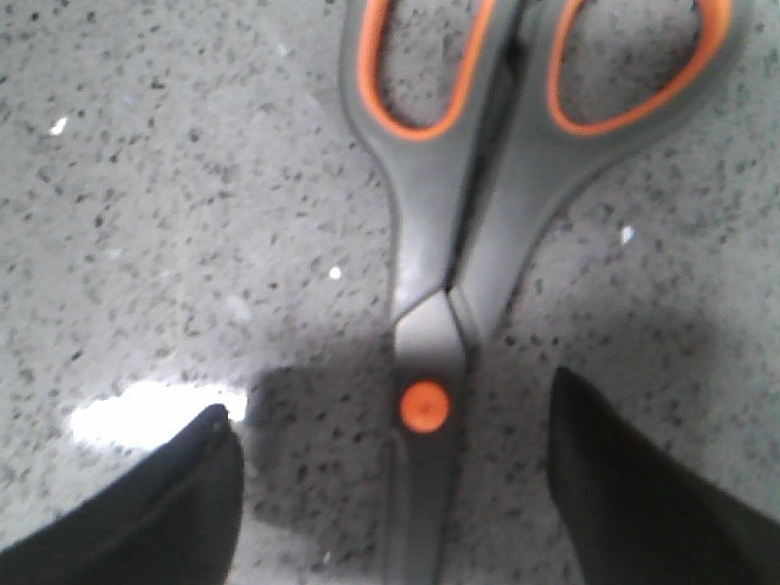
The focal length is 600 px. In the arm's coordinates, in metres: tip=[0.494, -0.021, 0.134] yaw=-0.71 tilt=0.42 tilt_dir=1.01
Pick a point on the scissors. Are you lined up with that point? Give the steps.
Scissors: pixel (451, 295)
Where the gripper would land: (404, 433)
Gap right in the image ≈ 0.011 m
Gap up in the image ≈ 0.029 m
Image right, in the arm's axes = (cos(yaw), sin(yaw)) = (cos(-0.71), sin(-0.71)) = (0.758, -0.652)
Image up, in the arm's axes = (-sin(yaw), cos(yaw)) = (0.652, 0.758)
Move = gap right × image right + gap up × image up = 0.011 × (0.758, -0.652) + 0.029 × (0.652, 0.758) = (0.027, 0.015) m
Target = tip + move = (0.494, -0.021) + (0.027, 0.015) = (0.521, -0.006) m
Length of the move = √(0.027² + 0.015²) = 0.031 m
Lined up (within 0.02 m)? 0.031 ≥ 0.02, so no
